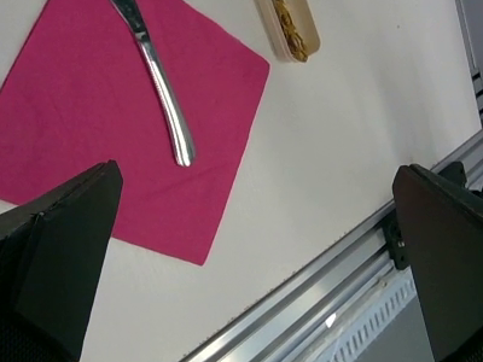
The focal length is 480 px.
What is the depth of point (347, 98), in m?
0.542
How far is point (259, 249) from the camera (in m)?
0.444
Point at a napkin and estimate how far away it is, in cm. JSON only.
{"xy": [76, 106], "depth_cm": 34.0}
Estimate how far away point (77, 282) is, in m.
0.113
